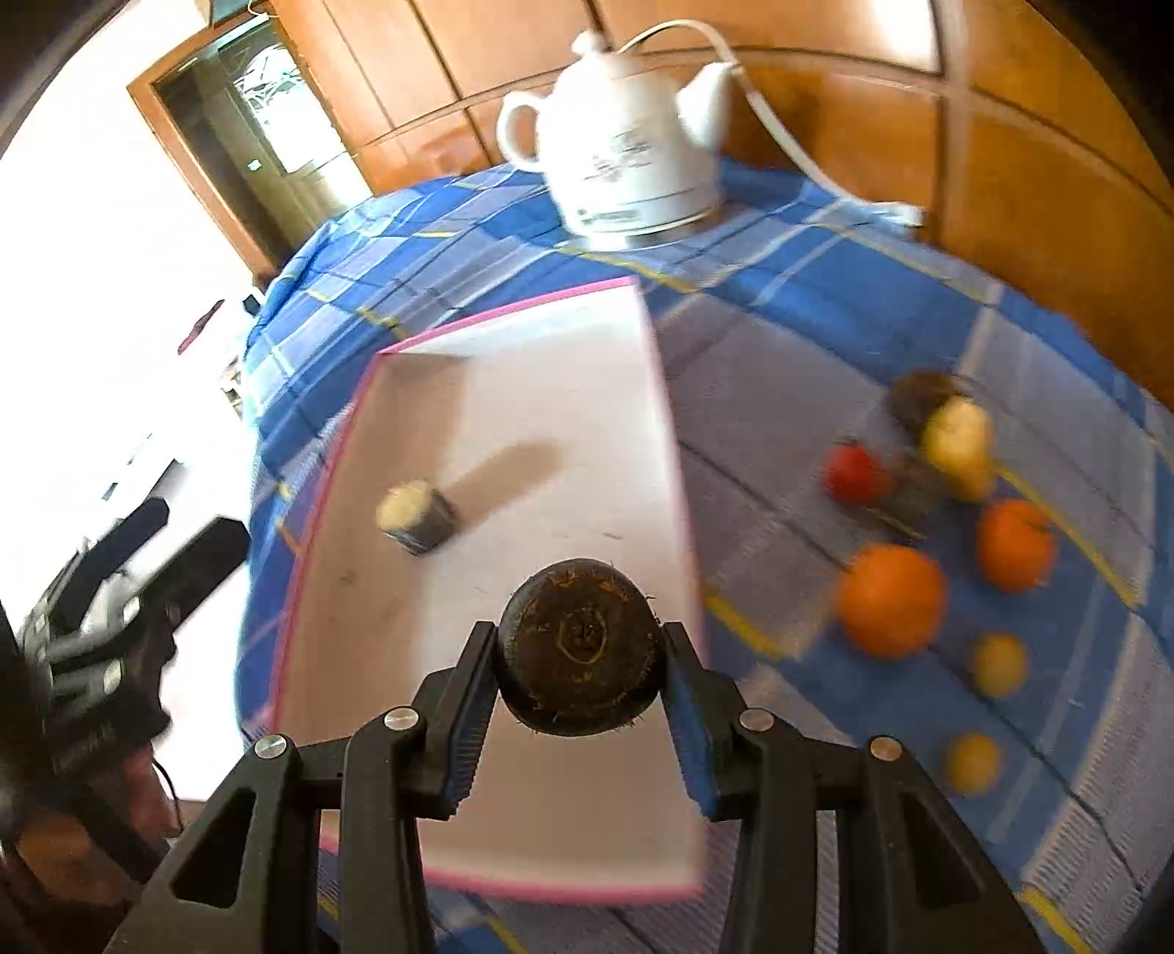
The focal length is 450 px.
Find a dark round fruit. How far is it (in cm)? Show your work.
Position in the image: (580, 654)
Edges: (495, 659), (659, 635)
Apparent size = √((659 - 495)² + (659 - 635)²) = 166 px
Physical size ≈ 4.0 cm
Distance = focal length × physical size / apparent size = 450 × 4.0 / 166 = 10.8 cm
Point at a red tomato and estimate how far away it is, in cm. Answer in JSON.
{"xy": [858, 481], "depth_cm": 15.6}
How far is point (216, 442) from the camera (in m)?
1.68
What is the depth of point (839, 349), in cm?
21.3
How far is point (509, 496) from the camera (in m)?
0.22
